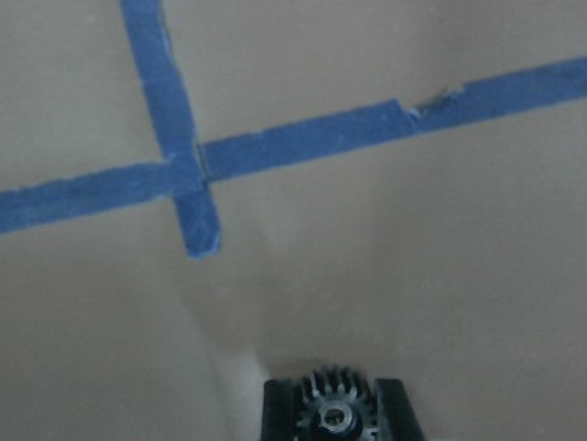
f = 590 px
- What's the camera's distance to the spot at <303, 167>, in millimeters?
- about 146 millimeters
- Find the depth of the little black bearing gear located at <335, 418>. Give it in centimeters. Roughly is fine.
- about 14 centimeters
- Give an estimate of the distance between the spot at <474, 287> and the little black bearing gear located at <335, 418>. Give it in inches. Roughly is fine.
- about 2 inches
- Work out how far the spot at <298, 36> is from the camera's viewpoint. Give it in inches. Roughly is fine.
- about 5 inches
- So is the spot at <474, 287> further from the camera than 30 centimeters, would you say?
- no
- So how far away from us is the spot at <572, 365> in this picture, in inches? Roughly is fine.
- about 7 inches
